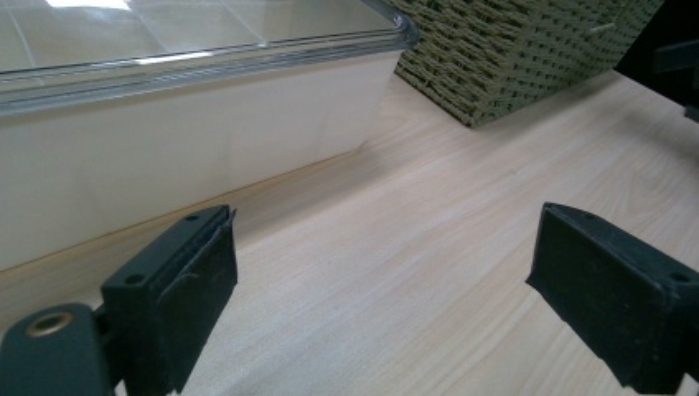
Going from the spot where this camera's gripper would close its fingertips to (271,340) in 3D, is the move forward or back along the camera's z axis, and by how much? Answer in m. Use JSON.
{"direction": "forward", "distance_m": 0.036}

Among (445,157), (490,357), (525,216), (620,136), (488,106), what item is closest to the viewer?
(490,357)

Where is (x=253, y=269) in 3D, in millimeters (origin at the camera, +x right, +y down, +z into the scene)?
(-46, 34, 169)

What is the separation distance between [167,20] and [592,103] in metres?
0.439

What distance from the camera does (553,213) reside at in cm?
8.6

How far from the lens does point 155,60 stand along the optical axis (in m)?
0.123

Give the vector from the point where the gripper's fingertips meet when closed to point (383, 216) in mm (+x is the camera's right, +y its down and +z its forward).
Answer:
(10, 4, 99)

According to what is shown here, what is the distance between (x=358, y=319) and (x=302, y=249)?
0.045 m

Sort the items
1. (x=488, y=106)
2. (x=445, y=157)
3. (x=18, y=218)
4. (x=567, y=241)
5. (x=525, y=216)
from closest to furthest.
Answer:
(x=567, y=241), (x=18, y=218), (x=525, y=216), (x=445, y=157), (x=488, y=106)

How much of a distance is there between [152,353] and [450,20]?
30.3cm

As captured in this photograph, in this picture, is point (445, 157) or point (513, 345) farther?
point (445, 157)

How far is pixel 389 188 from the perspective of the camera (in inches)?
9.07

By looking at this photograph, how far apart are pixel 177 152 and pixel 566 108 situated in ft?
1.289

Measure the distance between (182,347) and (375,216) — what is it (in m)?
0.149

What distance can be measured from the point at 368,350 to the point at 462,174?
153mm

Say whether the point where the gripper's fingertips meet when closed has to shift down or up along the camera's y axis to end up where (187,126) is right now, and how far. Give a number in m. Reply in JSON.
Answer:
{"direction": "up", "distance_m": 0.037}

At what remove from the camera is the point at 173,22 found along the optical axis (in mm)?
233

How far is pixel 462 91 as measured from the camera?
0.299m

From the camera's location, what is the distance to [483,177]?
0.866 ft

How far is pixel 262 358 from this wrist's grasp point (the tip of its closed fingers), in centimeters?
7.9

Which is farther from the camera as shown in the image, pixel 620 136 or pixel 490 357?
pixel 620 136

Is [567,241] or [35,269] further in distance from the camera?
[35,269]

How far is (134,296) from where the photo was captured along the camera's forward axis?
61 millimetres

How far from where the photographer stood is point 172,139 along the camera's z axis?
14.4cm

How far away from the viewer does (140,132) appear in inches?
5.25

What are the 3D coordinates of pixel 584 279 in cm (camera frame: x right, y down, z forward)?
(5.1, 1.8, 7.7)

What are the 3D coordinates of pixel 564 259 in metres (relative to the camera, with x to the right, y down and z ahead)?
(0.050, 0.014, 0.082)
